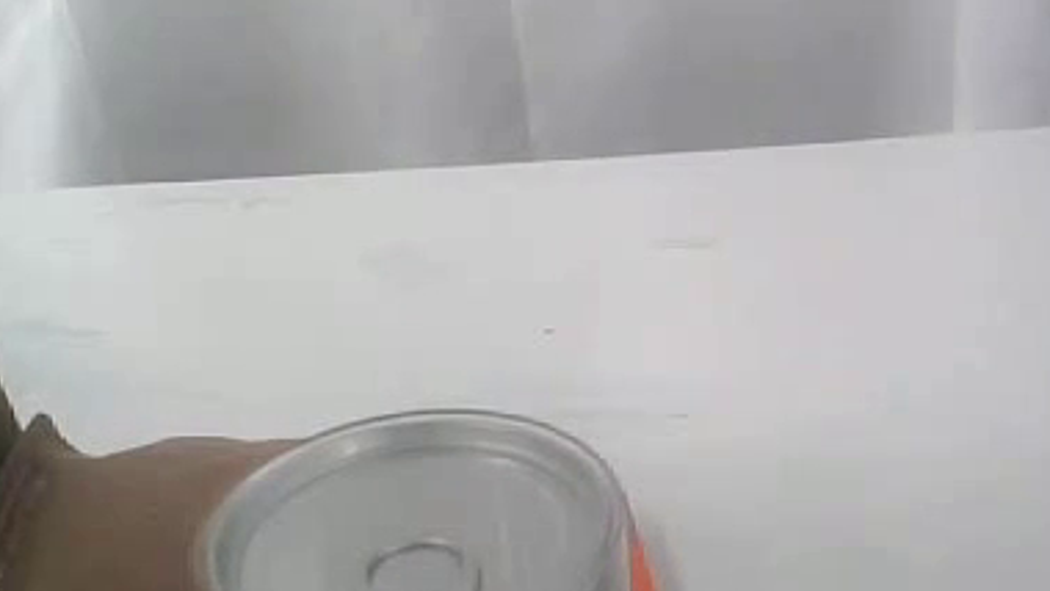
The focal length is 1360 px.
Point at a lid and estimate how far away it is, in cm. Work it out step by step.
Pixel: (454, 534)
Edges: (212, 520), (621, 559)
Size in the image = √((621 − 212)² + (559 − 520)²) = 411 px
True size ≈ 7.0 cm
Distance from the camera = focal length × true size / size in the image = 1360 × 7.0 / 411 = 23.2 cm
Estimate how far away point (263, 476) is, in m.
0.239
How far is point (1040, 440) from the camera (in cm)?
45.0
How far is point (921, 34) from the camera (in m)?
0.748
